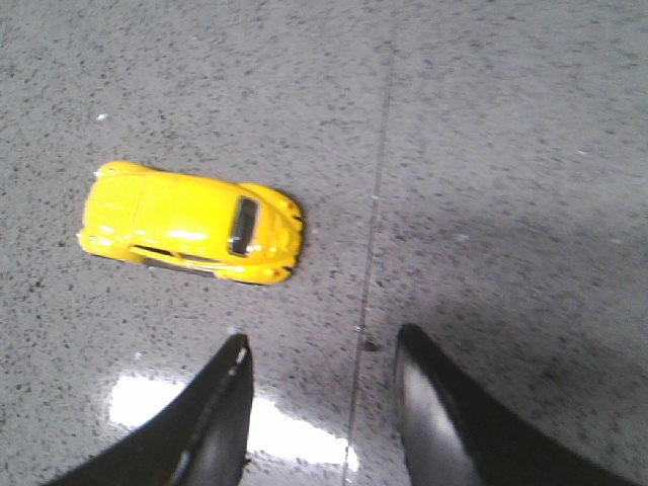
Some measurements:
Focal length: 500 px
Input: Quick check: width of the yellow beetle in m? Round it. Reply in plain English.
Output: The yellow beetle measures 0.04 m across.
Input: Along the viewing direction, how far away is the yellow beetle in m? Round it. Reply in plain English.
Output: The camera sees the yellow beetle at a depth of 0.22 m.
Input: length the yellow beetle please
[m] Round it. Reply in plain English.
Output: The object referred to as the yellow beetle is roughly 0.10 m long.
